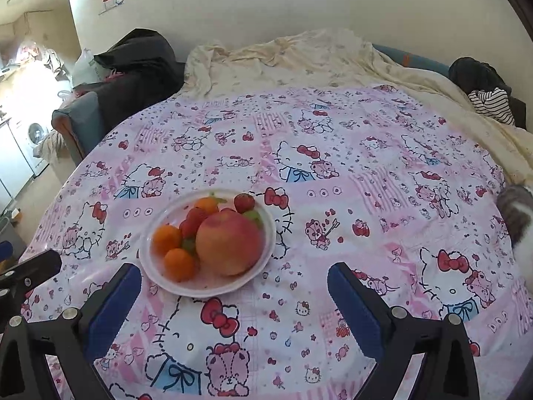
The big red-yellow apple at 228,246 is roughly 8 centimeters across.
